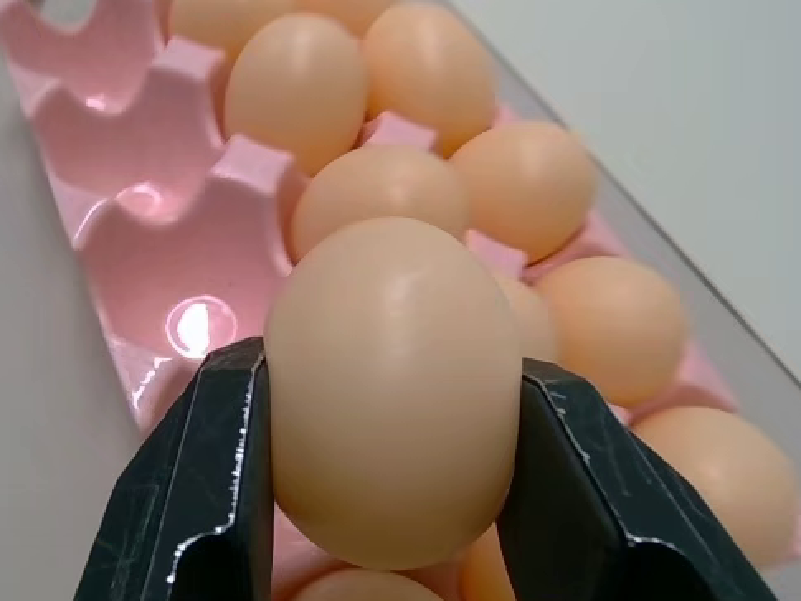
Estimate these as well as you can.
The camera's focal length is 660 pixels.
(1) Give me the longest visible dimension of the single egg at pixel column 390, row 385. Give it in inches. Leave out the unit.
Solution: 1.9
